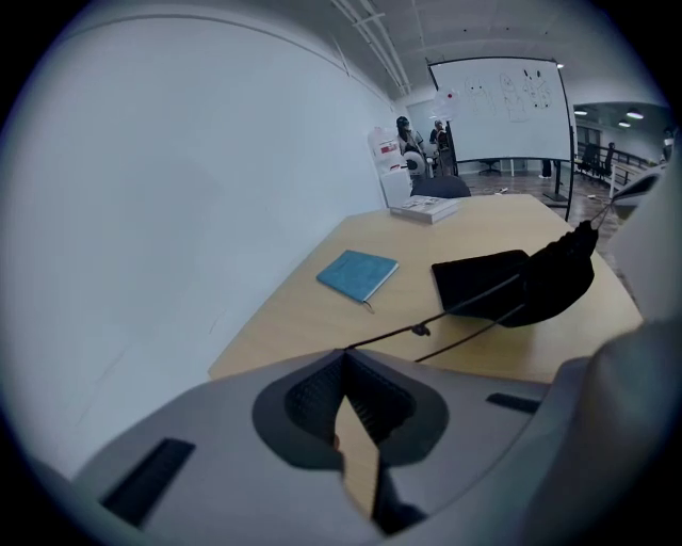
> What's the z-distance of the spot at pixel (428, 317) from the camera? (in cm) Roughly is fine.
26
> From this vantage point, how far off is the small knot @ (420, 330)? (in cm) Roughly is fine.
25
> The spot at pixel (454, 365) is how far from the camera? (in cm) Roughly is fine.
18
